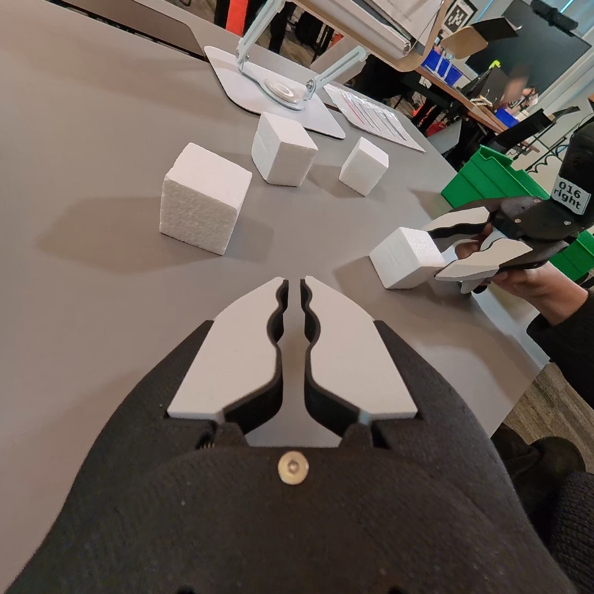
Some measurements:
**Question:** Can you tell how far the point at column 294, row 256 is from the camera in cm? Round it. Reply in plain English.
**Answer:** The depth is 24 centimetres.

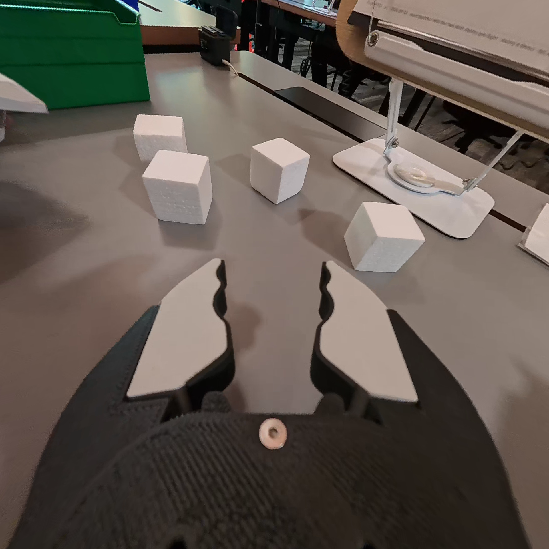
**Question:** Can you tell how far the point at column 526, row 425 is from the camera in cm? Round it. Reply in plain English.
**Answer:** The depth is 17 centimetres.

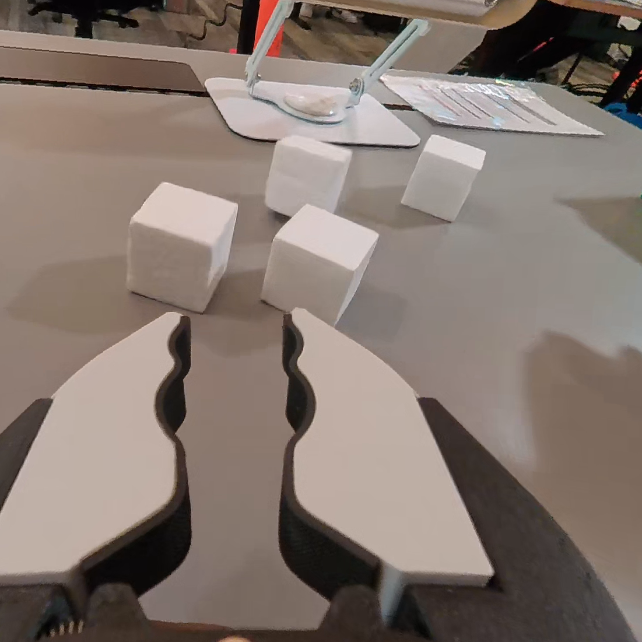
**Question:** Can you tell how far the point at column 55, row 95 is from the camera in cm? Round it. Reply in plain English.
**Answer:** The depth is 44 centimetres.

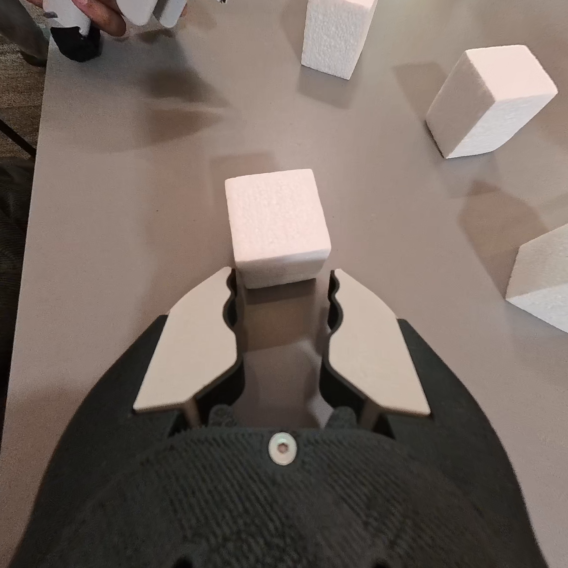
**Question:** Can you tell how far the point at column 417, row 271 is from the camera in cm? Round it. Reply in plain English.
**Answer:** The depth is 17 centimetres.

